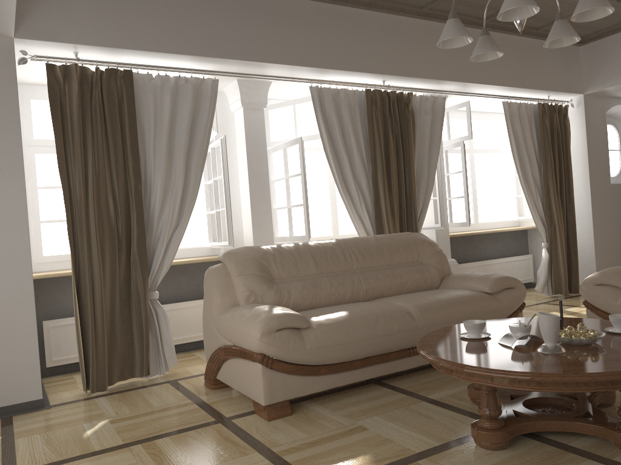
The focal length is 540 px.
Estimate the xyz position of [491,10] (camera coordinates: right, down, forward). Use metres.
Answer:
(1.70, -2.09, 5.05)

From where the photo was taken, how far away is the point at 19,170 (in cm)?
331

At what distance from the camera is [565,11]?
522 centimetres

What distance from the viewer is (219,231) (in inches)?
183

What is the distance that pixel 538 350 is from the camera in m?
2.29

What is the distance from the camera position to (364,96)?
487cm

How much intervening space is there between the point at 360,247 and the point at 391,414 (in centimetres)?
143

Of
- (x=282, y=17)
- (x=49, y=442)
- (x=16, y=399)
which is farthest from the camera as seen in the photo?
(x=282, y=17)

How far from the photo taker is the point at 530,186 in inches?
236

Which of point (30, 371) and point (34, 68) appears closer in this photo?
point (30, 371)

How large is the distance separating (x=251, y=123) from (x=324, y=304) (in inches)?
75.1

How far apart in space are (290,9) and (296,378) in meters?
2.94

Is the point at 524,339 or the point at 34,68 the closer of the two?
the point at 524,339

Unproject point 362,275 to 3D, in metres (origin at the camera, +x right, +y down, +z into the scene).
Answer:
(0.37, 0.30, 3.79)

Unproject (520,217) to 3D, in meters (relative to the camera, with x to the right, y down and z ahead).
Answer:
(2.74, -0.20, 7.01)

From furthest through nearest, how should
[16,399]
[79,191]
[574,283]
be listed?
[574,283] > [79,191] > [16,399]

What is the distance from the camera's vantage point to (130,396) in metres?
3.45

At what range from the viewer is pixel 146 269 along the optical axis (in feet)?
12.4

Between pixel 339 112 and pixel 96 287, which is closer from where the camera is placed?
pixel 96 287

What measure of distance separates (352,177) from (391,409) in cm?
237

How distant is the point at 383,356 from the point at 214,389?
43.8 inches

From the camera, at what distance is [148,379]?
12.5ft

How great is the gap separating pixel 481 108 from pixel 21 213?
5299mm
